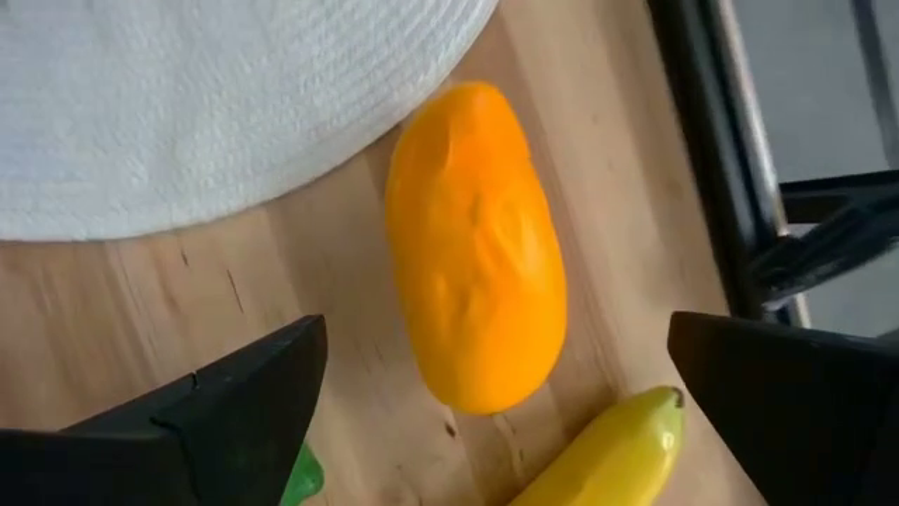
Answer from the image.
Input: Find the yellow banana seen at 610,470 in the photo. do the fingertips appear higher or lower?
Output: Higher.
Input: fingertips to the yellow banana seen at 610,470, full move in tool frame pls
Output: Right by 5.0 centimetres, down by 8.9 centimetres and forward by 4.5 centimetres.
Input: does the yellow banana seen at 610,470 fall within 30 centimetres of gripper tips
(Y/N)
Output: Y.
